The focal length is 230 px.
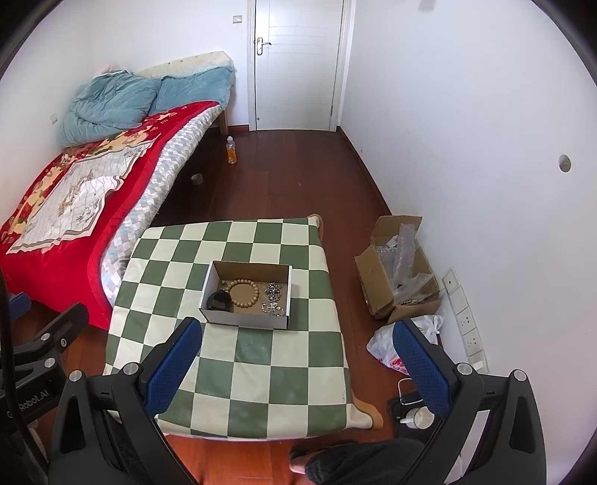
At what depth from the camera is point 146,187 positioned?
2.418ft

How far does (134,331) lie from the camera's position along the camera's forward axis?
415 mm

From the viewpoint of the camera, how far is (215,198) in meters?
1.38

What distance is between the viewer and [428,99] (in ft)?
2.37

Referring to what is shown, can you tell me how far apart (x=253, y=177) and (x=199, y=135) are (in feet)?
1.66

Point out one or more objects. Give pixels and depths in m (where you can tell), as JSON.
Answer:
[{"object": "wooden bead bracelet", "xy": [244, 294]}, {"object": "open cardboard box", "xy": [247, 317], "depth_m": 0.417}]

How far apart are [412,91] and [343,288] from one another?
1046mm

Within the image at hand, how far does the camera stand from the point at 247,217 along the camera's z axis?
1.28m

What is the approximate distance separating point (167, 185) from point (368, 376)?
112.2cm

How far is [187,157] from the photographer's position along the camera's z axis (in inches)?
40.02

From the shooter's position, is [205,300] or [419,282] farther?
[419,282]

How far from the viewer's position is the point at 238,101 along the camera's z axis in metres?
1.84

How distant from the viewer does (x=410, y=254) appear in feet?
3.07

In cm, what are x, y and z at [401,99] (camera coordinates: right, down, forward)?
(56.3, -82.9, 93.5)

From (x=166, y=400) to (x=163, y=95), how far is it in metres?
2.23

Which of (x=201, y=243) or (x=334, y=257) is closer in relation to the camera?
(x=201, y=243)

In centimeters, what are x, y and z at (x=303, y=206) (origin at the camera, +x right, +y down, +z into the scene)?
(4.2, -28.2, 136.1)

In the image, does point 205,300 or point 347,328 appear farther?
point 347,328
